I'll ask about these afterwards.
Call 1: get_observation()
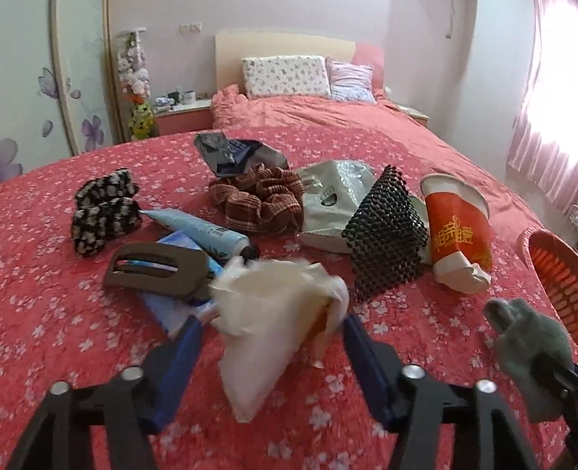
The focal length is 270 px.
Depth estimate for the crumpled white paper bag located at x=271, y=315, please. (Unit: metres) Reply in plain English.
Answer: Looks like 0.112 meters.
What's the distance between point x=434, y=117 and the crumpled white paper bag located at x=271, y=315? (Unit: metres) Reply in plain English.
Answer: It's about 3.352 meters.
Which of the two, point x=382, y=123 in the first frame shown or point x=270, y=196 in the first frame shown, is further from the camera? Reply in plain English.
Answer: The farther one is point x=382, y=123 in the first frame shown.
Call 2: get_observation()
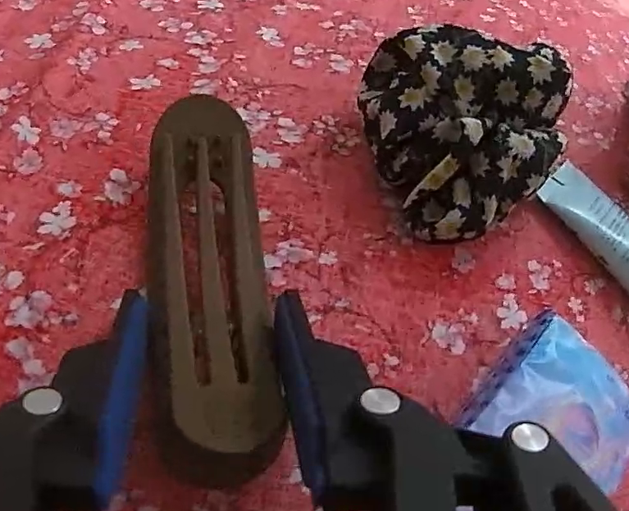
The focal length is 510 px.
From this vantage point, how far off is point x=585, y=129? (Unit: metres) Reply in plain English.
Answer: Maybe 0.237 meters.
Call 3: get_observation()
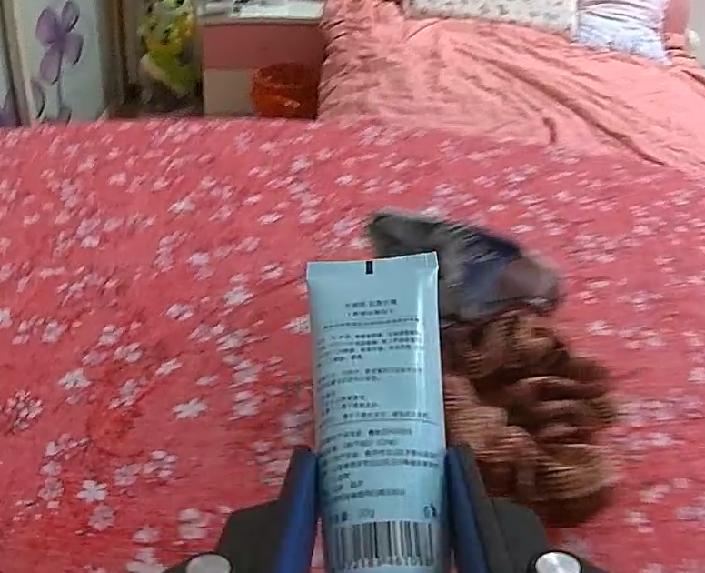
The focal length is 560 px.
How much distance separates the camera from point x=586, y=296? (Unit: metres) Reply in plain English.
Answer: Roughly 0.283 meters from the viewpoint.
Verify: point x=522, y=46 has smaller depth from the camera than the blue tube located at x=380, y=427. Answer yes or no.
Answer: no
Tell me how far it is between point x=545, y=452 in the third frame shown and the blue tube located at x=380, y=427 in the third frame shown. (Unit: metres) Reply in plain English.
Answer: Roughly 0.087 meters in a straight line.
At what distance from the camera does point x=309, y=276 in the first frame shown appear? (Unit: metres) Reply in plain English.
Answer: Looks like 0.123 meters.
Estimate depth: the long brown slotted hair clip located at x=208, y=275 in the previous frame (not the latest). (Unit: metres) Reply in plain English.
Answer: The depth is 0.119 meters.
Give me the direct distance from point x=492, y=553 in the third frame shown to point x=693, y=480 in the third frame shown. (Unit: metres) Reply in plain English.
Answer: Roughly 0.179 meters in a straight line.
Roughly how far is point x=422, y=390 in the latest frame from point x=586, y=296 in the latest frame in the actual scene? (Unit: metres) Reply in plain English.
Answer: 0.198 meters
